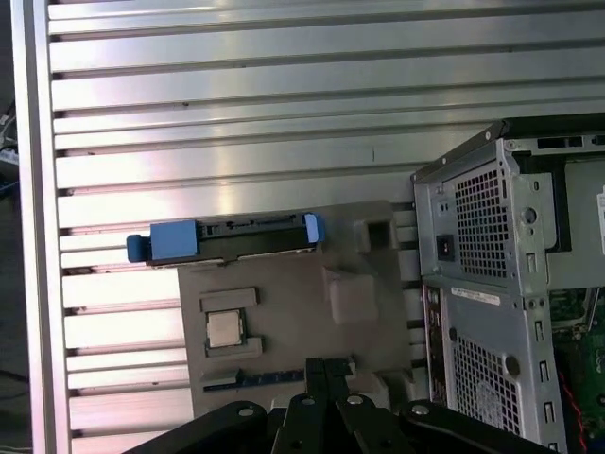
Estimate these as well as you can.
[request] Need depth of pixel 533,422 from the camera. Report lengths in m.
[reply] Its depth is about 0.206 m.
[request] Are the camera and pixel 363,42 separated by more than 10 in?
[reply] yep
